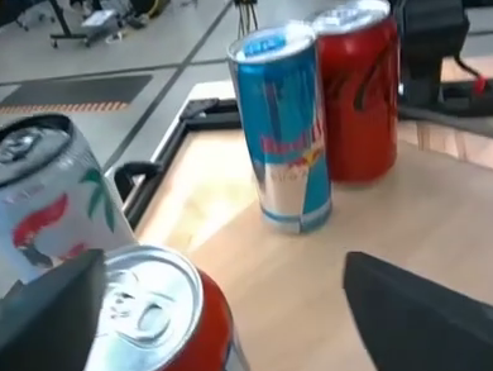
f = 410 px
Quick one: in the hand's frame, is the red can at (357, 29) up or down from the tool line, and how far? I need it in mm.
It's 66 mm up in the gripper's frame.
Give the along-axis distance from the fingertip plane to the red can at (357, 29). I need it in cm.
16.9 cm forward.
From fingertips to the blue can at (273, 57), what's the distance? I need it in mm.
Close to 147 mm.
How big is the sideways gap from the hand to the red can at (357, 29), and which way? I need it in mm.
From here, 91 mm right.
